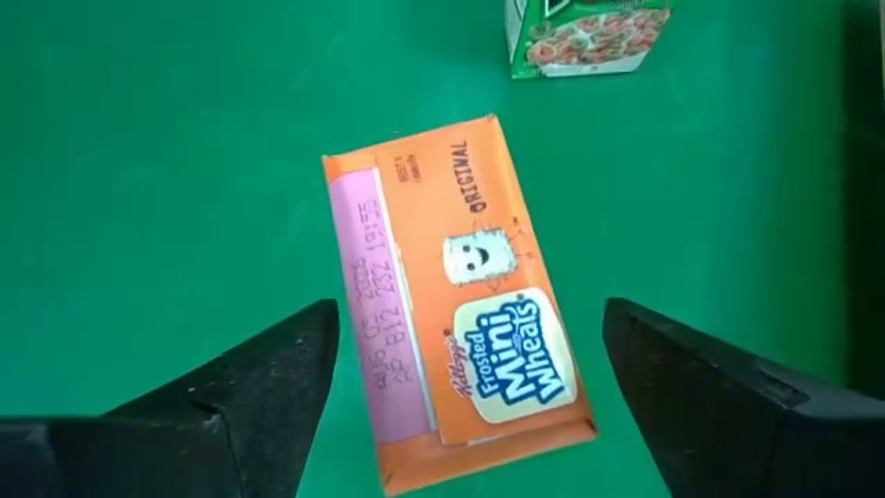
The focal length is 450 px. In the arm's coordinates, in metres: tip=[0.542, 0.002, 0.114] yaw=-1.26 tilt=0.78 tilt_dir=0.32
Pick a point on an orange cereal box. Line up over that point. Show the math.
Orange cereal box: pixel (463, 311)
Going straight down, the gripper lands at: (482, 324)
Offset right in the image ≈ -0.005 m
Offset up in the image ≈ -0.004 m
Image right, in the arm's axes = (cos(yaw), sin(yaw)) = (cos(-1.26), sin(-1.26)) = (0.306, -0.952)
Image up, in the arm's axes = (-sin(yaw), cos(yaw)) = (0.952, 0.306)
Move = offset right × image right + offset up × image up = -0.005 × (0.306, -0.952) + (-0.004) × (0.952, 0.306) = (-0.005, 0.004) m
Goal = tip + move = (0.542, 0.002) + (-0.005, 0.004) = (0.537, 0.006) m
Length of the move = √((-0.005)² + 0.004²) = 0.006 m
Lined up before the move (within 0.02 m)? 0.006 < 0.02, so yes
